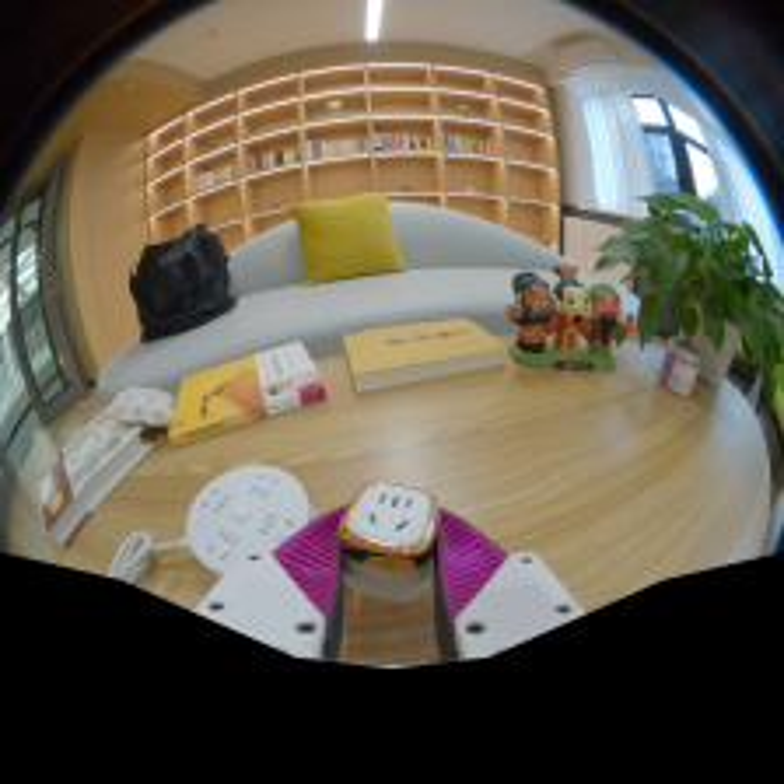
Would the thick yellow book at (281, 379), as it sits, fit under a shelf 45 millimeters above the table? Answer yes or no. Yes
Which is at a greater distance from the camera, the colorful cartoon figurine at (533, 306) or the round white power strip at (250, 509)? The colorful cartoon figurine
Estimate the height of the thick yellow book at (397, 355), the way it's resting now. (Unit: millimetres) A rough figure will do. 27 millimeters
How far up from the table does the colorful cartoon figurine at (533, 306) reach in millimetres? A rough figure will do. 113 millimeters
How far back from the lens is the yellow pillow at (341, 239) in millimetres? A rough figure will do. 1063 millimeters
